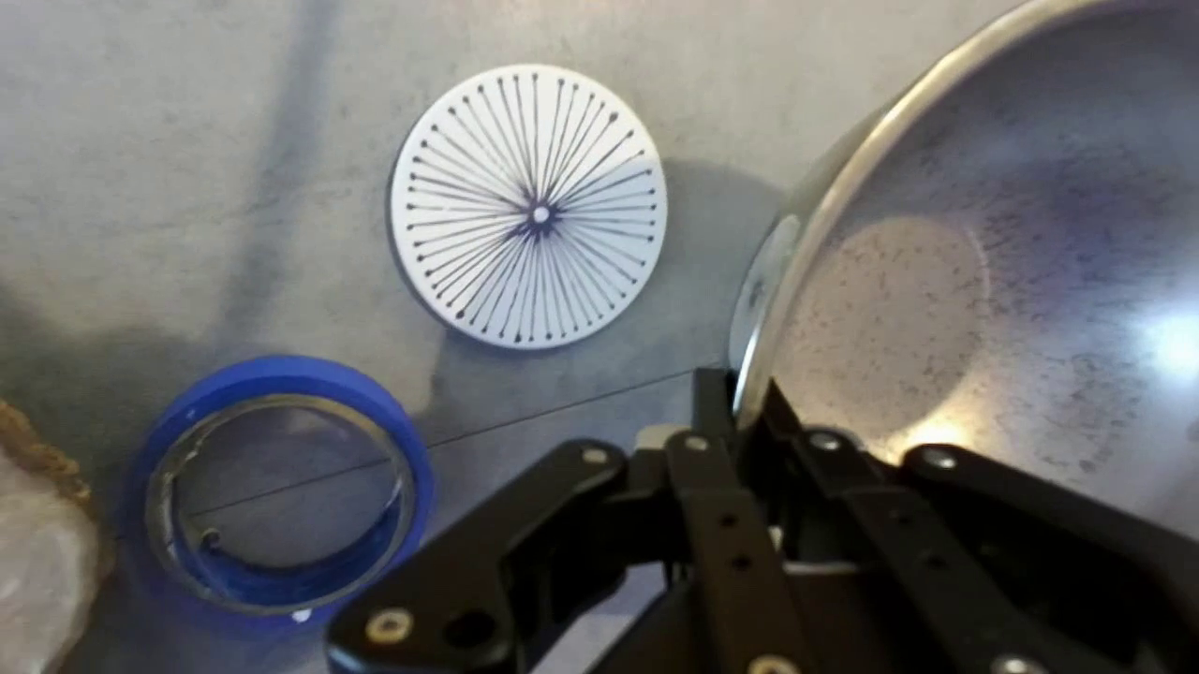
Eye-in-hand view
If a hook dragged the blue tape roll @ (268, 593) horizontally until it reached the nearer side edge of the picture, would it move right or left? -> Left.
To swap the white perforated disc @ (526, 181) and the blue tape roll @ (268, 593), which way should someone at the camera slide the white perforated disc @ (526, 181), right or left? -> Left.
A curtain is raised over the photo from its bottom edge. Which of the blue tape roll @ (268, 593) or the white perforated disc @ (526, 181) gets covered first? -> The blue tape roll.
